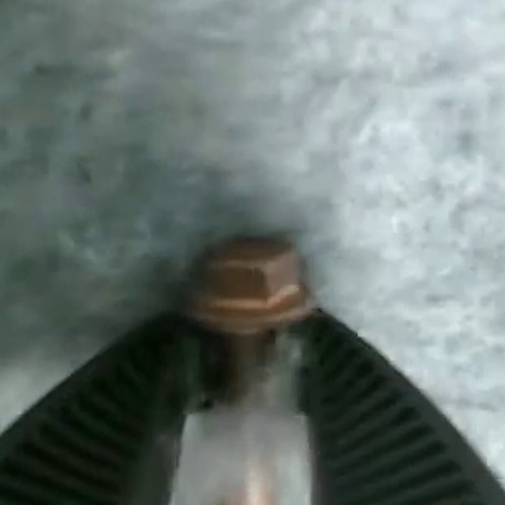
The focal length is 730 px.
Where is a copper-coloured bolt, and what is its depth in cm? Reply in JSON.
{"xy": [250, 284], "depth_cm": 11.2}
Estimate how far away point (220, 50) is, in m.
0.110
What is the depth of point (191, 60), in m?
0.111
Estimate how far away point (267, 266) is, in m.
0.113
